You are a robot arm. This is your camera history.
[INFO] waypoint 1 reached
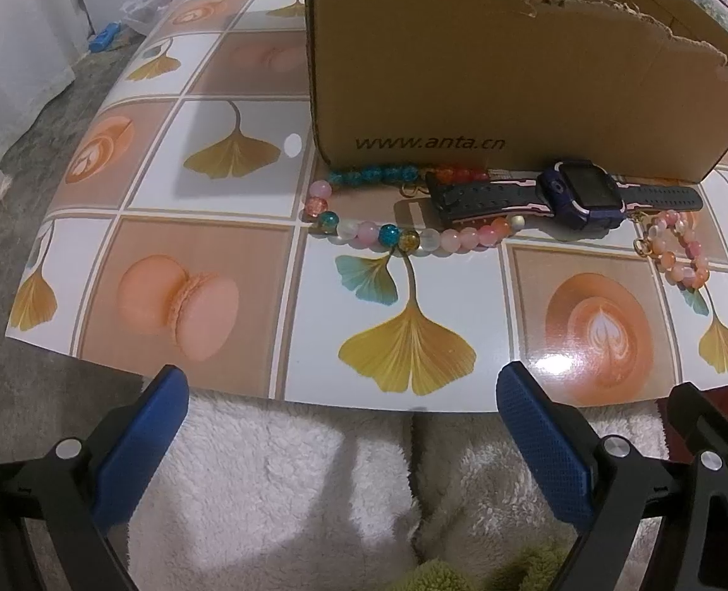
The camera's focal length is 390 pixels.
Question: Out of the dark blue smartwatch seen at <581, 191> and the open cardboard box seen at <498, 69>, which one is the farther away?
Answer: The dark blue smartwatch

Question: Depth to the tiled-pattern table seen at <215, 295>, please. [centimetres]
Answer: About 17.5 cm

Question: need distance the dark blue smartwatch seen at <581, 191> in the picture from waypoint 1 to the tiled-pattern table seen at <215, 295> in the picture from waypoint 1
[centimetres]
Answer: About 20.1 cm

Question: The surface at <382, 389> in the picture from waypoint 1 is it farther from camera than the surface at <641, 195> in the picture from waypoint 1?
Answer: Nope

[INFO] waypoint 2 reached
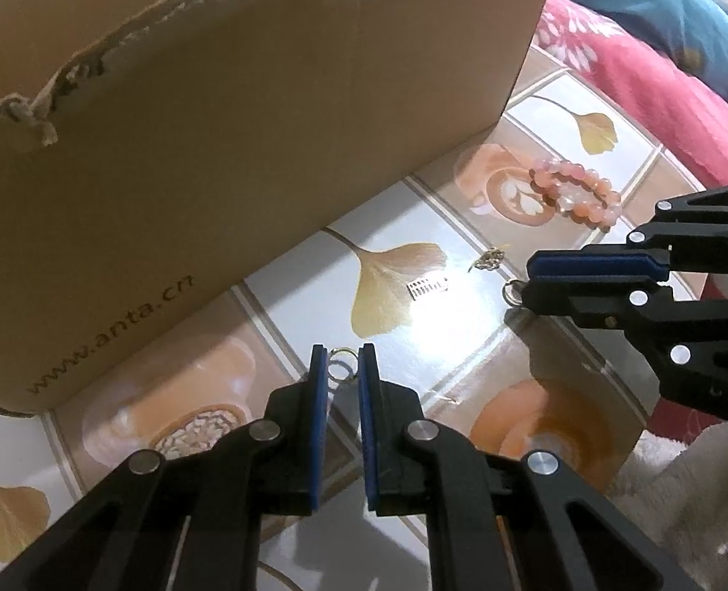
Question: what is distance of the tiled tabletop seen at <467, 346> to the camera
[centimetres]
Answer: About 14.7 cm

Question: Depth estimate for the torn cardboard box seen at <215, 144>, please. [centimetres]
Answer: About 8.7 cm

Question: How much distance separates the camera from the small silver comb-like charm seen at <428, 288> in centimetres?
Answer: About 15.7 cm

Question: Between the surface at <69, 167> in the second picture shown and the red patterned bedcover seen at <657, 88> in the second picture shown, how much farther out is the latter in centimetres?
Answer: About 18.3 cm

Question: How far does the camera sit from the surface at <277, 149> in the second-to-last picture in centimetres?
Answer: About 21.1 cm

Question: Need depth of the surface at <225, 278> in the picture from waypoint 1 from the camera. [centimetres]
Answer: About 17.9 cm

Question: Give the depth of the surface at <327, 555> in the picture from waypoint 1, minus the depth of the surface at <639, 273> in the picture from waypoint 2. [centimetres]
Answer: 4.7 cm

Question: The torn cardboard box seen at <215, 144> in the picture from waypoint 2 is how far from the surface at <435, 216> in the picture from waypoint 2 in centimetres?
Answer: About 11.2 cm

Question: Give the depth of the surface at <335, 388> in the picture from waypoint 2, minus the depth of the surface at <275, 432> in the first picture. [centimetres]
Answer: -3.7 cm

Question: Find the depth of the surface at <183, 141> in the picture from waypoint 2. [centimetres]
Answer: About 7.9 cm

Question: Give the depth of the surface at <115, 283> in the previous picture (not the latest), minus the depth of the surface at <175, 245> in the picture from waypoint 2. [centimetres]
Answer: 6.8 cm

